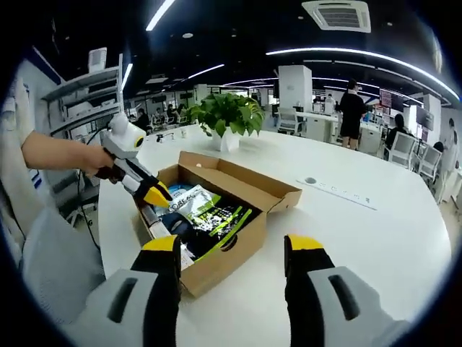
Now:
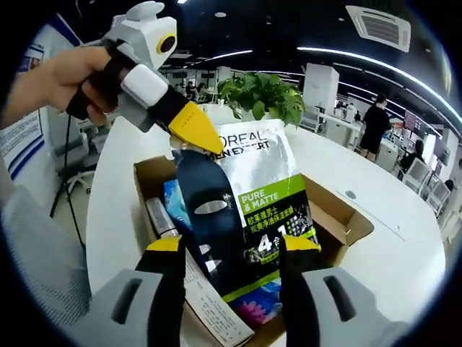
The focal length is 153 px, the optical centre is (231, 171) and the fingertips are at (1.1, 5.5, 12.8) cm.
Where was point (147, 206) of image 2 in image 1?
[142, 211]
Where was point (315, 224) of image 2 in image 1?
[244, 202]
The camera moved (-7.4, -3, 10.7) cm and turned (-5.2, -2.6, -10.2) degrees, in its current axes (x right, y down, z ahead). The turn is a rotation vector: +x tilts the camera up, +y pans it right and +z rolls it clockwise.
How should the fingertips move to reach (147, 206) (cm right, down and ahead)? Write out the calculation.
In image 1: (142, 211)
Lens distortion: large, but it has little effect on this depth
With the camera's turn undone = (142, 211) rotated by (5.2, 2.6, 10.2) degrees = (148, 181)
Parallax in y = 181 - 206 = -25 px
Pixels from centre = 181 - 171 = 10 px
Depth = (focal length * move down - pixels from centre * move ahead) / parallax = (153 * (-3) - 10 * 10.7) / (-25) = (-459 - 107) / (-25) = -566 / (-25) = 22.6 cm
Right of the camera ~ -14.3 cm
Down from the camera ~ 6.0 cm
From the fingertips = (right, down, depth) - fingertips = (-14.3, 6.0, 22.6) - (1.1, 5.5, 12.8) = (-15.4, 0.5, 9.8) cm
Is that point where the fingertips would close? no
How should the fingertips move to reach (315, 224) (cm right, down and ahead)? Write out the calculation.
In image 1: (244, 202)
Lens distortion: too large to triangulate
Depth by eye ~ 14.7 cm
Right of the camera ~ 9.6 cm
Down from the camera ~ 6.1 cm
From the fingertips = (right, down, depth) - fingertips = (9.6, 6.1, 14.7) - (1.1, 5.5, 12.8) = (8.5, 0.6, 1.9) cm
Is that point where the fingertips would close? no
